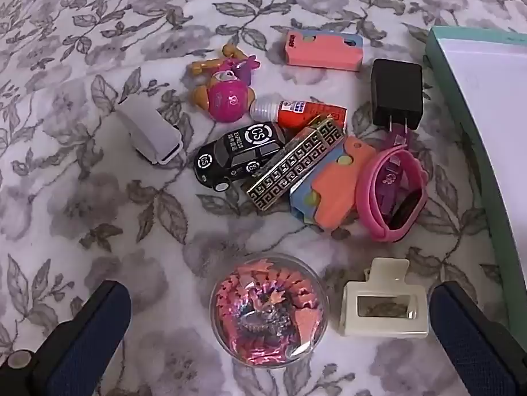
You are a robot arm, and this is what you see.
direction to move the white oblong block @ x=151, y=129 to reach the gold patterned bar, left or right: right
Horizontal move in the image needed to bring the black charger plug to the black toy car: left.
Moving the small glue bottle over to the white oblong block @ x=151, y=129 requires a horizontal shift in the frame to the left.
